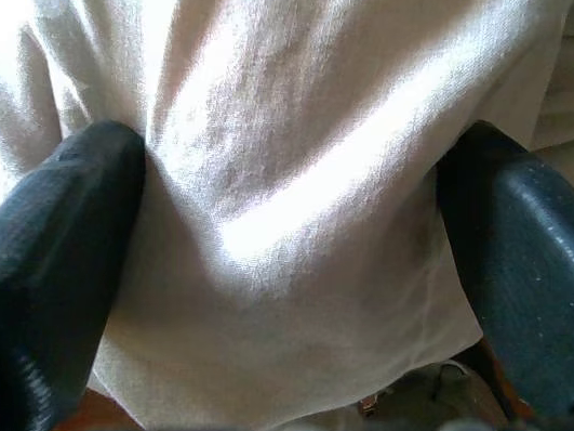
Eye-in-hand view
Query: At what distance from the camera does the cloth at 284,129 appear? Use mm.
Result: That's 74 mm.
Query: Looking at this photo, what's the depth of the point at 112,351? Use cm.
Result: Looks like 9.5 cm.
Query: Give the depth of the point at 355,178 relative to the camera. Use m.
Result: 0.071 m.
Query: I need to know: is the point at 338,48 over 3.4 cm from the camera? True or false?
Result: True
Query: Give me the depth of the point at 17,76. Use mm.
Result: 83 mm from the camera.
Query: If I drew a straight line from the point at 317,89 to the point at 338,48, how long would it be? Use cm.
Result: approx 0.7 cm
